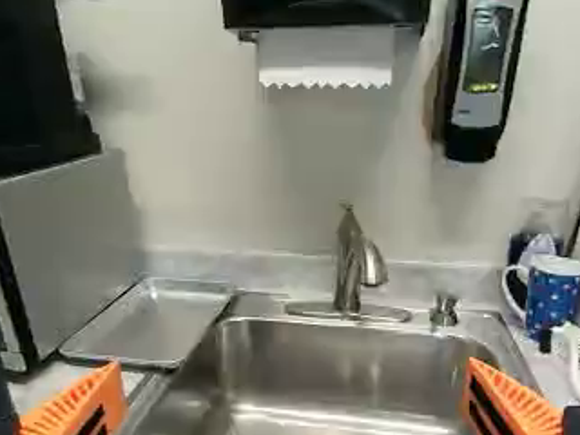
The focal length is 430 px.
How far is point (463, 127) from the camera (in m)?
0.738
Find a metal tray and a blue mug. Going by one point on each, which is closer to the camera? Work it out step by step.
Metal tray: pixel (151, 328), depth ≈ 85.9 cm
Blue mug: pixel (557, 281), depth ≈ 73.4 cm
Depths: 73.4 < 85.9
Answer: blue mug
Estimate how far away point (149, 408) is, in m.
0.649
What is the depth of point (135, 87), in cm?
90.7
